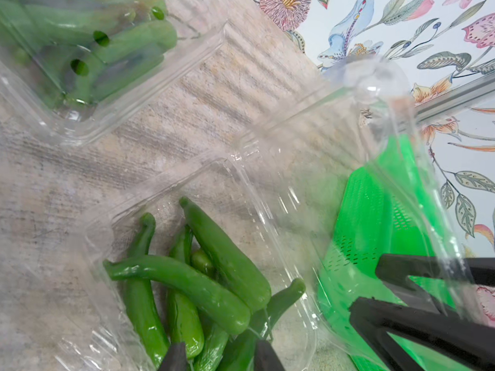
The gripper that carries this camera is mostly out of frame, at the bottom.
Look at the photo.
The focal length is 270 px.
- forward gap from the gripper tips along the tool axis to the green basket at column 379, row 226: 203 millimetres
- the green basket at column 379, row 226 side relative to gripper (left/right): Right
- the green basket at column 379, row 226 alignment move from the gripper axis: Right: 178 millimetres, down: 74 millimetres
